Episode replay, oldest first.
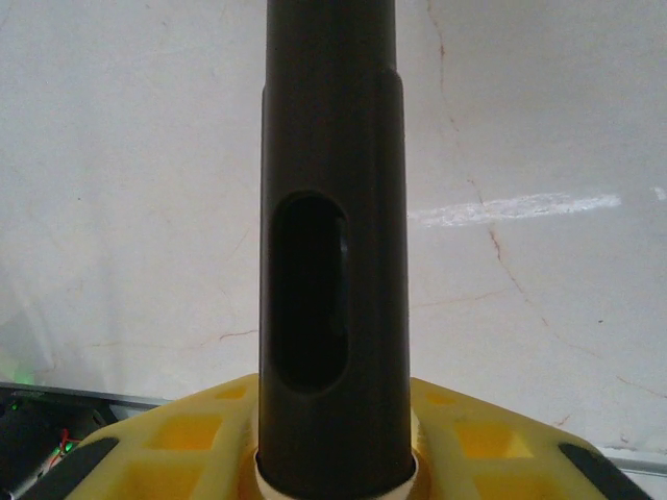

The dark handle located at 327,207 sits 0.058 m from the camera.
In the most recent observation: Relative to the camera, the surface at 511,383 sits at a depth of 0.198 m.
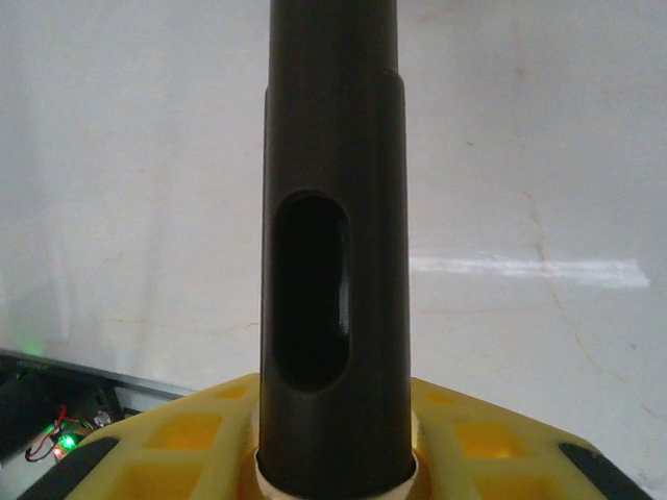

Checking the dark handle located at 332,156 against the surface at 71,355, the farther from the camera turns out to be the surface at 71,355.
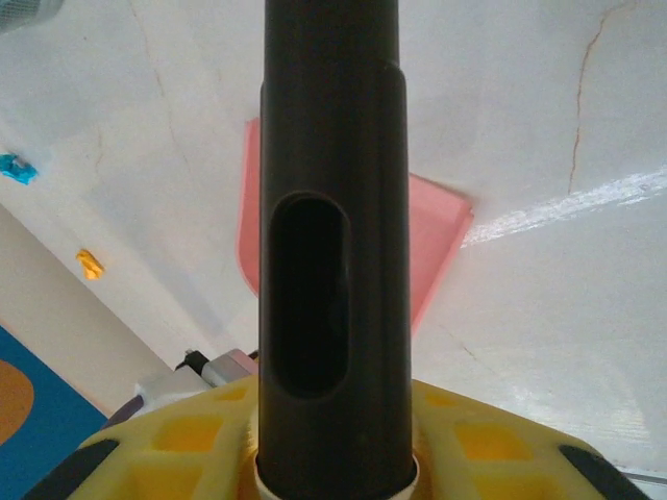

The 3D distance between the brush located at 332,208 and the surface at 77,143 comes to 0.440 m.
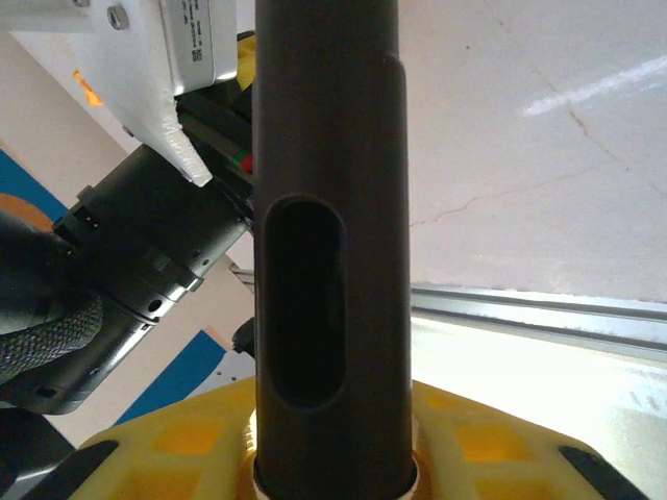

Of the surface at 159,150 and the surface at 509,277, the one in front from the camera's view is the surface at 159,150.
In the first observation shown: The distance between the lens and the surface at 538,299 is 0.172 m.
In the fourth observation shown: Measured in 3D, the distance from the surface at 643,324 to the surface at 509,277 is 0.079 m.
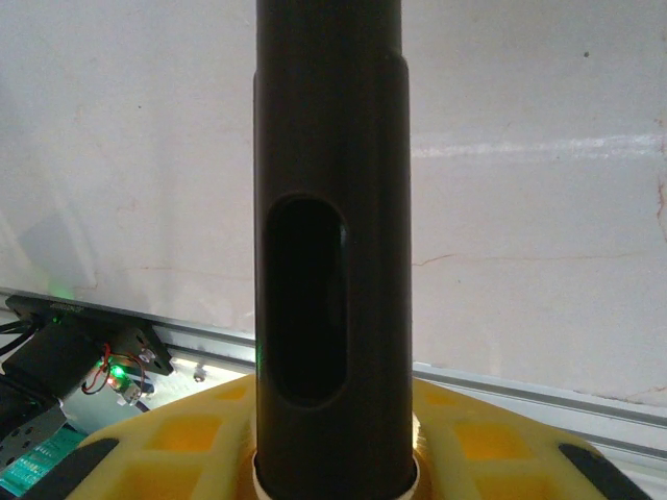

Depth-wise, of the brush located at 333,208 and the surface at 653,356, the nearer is the brush located at 333,208.
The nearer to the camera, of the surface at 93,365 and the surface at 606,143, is the surface at 606,143.
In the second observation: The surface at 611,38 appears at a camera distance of 0.139 m.
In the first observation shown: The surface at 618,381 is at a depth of 0.179 m.
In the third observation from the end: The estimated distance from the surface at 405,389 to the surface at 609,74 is 0.151 m.
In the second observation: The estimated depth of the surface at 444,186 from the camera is 0.180 m.
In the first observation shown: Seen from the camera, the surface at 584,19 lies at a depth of 0.121 m.
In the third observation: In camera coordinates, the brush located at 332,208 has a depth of 0.057 m.
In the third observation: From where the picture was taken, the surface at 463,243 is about 0.231 m away.
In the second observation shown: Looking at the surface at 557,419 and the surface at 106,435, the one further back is the surface at 557,419.
